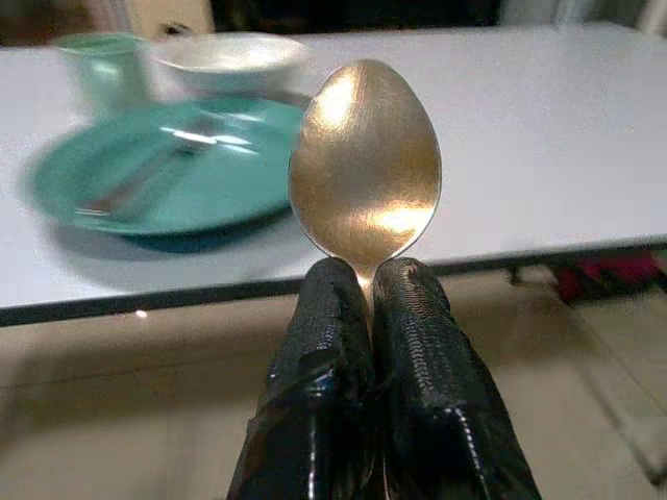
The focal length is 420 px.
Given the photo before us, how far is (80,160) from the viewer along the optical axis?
0.332 meters

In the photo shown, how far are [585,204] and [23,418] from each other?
110.4 cm

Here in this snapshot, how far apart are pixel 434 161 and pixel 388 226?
0.072 ft

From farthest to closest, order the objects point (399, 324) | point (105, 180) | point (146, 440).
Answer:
point (146, 440)
point (105, 180)
point (399, 324)

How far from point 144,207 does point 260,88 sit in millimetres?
179

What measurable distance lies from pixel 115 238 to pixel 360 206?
236 millimetres

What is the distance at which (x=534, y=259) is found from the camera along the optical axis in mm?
285

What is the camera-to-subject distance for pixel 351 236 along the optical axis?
115mm

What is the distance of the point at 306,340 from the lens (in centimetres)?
6.5

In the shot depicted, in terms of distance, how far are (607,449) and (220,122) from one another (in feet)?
3.239

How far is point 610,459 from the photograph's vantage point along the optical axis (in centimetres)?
86.2

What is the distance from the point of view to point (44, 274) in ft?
0.872

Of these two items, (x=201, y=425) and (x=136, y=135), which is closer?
(x=136, y=135)

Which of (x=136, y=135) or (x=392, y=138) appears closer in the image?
(x=392, y=138)

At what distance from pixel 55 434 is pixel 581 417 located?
1121 millimetres

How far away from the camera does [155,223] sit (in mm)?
294

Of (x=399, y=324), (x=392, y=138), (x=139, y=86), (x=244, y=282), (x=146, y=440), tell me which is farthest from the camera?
(x=146, y=440)

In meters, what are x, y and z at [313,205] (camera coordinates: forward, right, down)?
(0.117, -0.006, -0.011)

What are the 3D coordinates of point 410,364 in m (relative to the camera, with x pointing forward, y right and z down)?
(0.062, 0.011, 0.017)

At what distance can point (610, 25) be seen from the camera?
83.6 cm

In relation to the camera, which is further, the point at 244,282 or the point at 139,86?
the point at 139,86

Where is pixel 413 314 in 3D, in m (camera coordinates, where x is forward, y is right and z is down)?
(0.071, 0.013, 0.011)

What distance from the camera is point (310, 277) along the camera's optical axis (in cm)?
9.6
